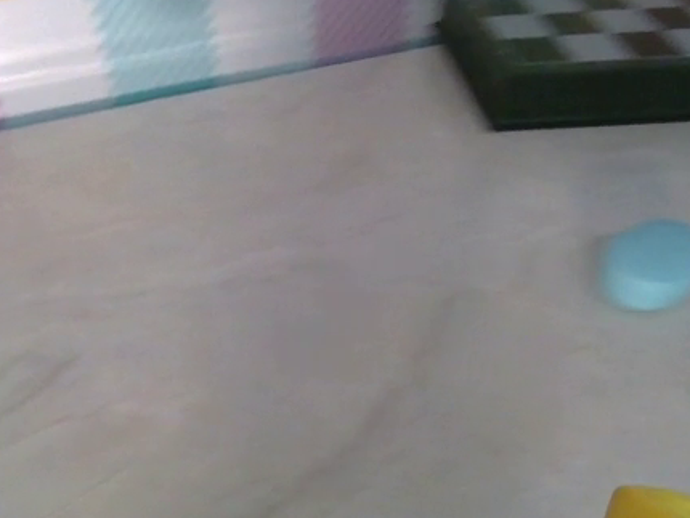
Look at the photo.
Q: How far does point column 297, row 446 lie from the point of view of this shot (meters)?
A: 0.27m.
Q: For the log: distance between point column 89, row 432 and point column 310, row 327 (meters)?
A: 0.12m.
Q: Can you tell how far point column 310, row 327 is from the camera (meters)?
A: 0.32m.
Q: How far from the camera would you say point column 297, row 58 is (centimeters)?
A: 55cm.
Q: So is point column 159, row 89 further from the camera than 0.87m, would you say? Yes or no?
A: No.
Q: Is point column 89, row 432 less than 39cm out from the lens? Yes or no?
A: Yes.
